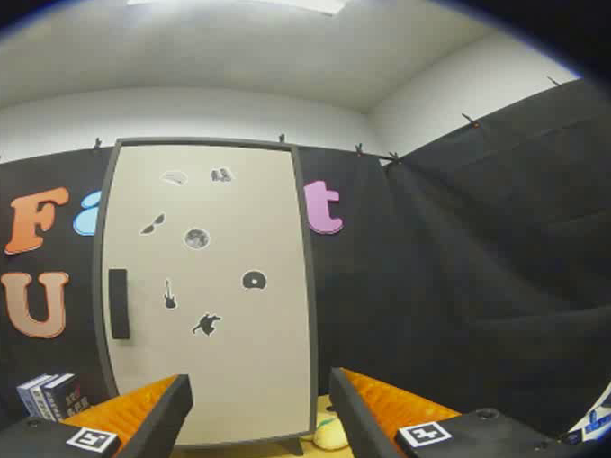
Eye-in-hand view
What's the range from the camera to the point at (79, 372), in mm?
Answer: 654 mm from the camera.
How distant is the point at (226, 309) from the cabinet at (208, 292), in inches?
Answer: Best guess: 1.8 in.
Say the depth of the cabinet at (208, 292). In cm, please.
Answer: Maybe 46.7 cm.
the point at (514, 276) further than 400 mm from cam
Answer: yes
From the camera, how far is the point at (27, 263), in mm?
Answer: Its depth is about 712 mm.
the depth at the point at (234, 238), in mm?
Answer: The camera is 519 mm from the point at (234, 238).
